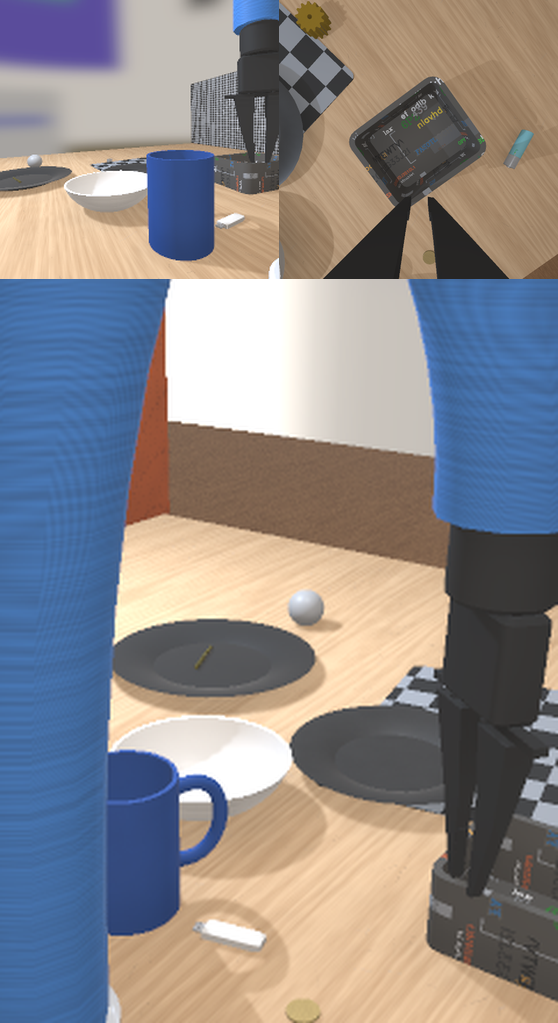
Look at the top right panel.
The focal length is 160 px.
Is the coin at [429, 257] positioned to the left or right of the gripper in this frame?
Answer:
right
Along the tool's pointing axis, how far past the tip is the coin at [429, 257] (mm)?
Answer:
53 millimeters
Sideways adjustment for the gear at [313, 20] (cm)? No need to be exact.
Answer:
left: 13 centimeters
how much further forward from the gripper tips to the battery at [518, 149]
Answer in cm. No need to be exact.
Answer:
4 centimeters
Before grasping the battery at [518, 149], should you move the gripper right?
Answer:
yes
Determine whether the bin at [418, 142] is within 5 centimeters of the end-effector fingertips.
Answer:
no
